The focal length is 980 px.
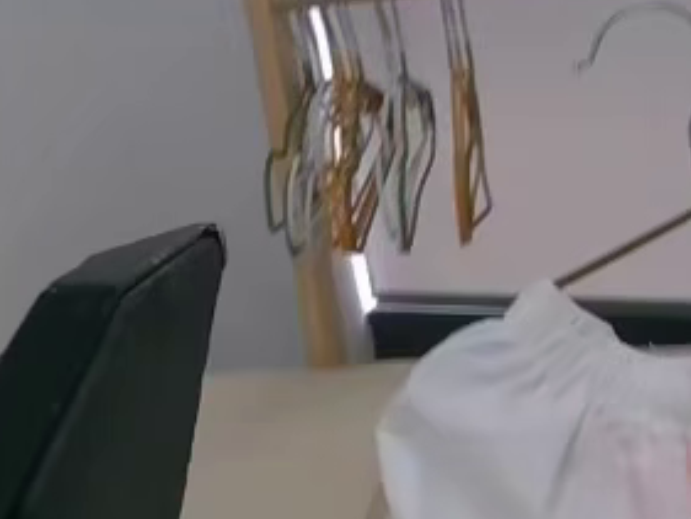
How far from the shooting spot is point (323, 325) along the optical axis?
2.746ft

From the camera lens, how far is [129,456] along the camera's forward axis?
0.261ft

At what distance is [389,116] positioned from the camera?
2.569ft

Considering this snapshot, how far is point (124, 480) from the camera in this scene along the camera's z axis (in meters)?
0.079

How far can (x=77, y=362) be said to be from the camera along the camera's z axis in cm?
7.3

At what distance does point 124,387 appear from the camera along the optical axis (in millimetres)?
78
